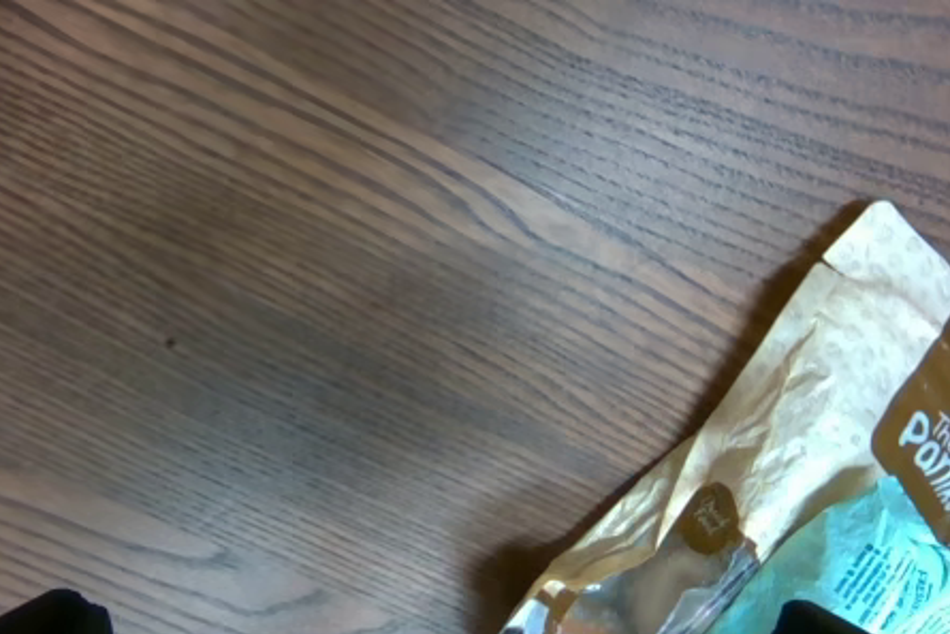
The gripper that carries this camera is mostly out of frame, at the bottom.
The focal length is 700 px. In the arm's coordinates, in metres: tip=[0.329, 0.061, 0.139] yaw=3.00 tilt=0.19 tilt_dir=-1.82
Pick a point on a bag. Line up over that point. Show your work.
Bag: at (814, 492)
Where the gripper would land: (419, 373)
Error right in the picture ≈ 0.119 m
Error up in the picture ≈ -0.025 m
Picture right, in the arm's axes = (cos(yaw), sin(yaw)) = (cos(3.00), sin(3.00)) = (-0.990, 0.141)
Picture up, in the arm's axes = (-sin(yaw), cos(yaw)) = (-0.141, -0.990)
Move = error right × picture right + error up × picture up = 0.119 × (-0.990, 0.141) + (-0.025) × (-0.141, -0.990) = (-0.114, 0.042) m
Target = tip + move = (0.329, 0.061) + (-0.114, 0.042) = (0.215, 0.103) m
Length of the move = √((-0.114)² + 0.042²) = 0.121 m
Lined up already (within 0.02 m)? 0.121 ≥ 0.02, so no
